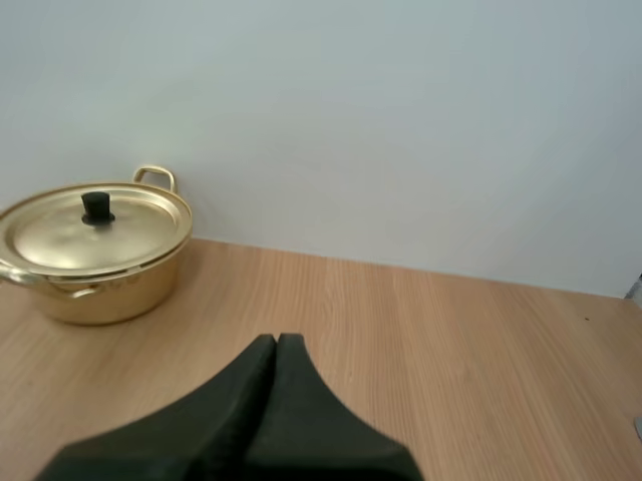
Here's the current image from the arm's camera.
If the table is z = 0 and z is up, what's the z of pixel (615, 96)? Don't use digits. twenty-four centimetres
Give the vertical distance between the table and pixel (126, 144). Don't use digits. eleven centimetres
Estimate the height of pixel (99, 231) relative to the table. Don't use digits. eight centimetres
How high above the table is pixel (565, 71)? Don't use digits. twenty-five centimetres
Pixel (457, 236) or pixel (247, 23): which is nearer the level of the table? pixel (457, 236)
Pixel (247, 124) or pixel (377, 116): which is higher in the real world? pixel (377, 116)
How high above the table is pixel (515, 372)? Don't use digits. zero centimetres
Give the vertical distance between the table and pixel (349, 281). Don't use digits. zero centimetres
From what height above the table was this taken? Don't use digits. twenty-eight centimetres
